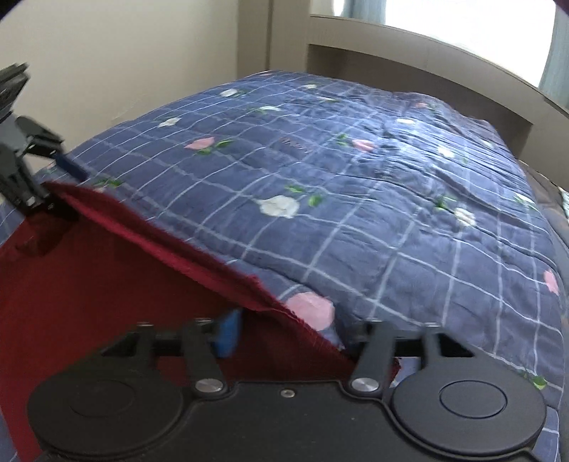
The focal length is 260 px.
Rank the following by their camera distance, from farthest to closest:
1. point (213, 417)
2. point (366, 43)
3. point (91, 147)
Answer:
point (366, 43)
point (91, 147)
point (213, 417)

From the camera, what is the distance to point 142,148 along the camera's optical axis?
40.8 centimetres

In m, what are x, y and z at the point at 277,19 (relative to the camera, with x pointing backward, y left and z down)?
(-1.196, 0.072, -1.385)

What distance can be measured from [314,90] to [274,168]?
1.716 feet

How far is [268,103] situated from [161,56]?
104.0cm

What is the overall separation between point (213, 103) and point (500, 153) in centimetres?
78.9

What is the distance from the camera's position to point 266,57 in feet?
4.658

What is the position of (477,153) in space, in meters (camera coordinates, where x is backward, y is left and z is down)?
(-0.497, -0.454, -0.219)

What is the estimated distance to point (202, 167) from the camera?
1.206 feet

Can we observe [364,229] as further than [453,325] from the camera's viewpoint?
Yes

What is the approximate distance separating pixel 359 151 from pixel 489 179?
281 mm

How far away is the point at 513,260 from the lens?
0.261 metres

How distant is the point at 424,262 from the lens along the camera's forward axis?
252mm

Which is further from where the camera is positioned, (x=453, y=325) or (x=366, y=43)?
(x=366, y=43)

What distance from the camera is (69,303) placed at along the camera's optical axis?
16.9 centimetres

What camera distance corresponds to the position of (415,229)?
0.290 meters

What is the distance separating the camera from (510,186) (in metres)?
0.406

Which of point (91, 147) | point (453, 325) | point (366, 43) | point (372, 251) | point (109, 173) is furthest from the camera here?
point (366, 43)

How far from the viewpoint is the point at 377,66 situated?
127.2 cm

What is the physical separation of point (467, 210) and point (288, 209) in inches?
10.49

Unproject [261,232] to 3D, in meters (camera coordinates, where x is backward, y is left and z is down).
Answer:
(-0.278, 0.029, -0.013)

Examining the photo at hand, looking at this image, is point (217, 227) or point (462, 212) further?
point (462, 212)

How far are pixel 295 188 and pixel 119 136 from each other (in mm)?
418
